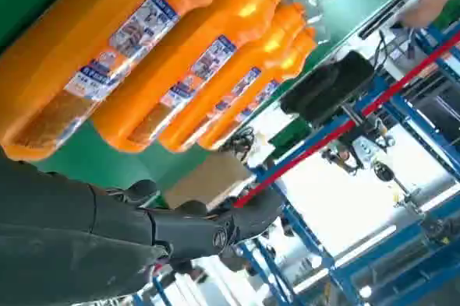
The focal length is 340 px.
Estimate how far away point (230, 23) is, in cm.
35.1
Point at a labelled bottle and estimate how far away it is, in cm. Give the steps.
Pixel: (262, 51)
Edge pixels: (169, 150), (303, 8)
Apparent size = √((303 - 169)² + (150 - 8)²) = 195 px
Physical size ≈ 28.0 cm
Depth = focal length · physical size / apparent size = 340 · 28.0 / 195 = 48.8 cm
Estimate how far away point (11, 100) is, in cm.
24.8
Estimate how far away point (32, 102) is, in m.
0.252
